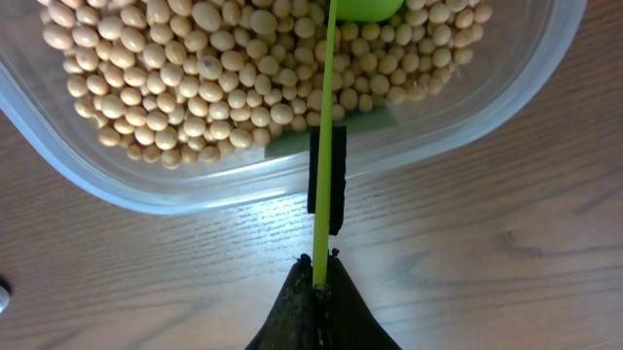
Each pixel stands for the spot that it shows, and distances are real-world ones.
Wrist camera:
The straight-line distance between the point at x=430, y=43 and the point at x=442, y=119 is 2.8 cm.
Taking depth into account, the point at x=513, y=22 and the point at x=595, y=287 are 26.6 cm apart.
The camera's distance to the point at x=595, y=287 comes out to 24.9 cm.
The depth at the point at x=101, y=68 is 10.0 cm.
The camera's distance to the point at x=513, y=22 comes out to 9.3 cm.
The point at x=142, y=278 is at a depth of 22.4 cm.
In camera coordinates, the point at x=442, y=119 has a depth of 10.2 cm.
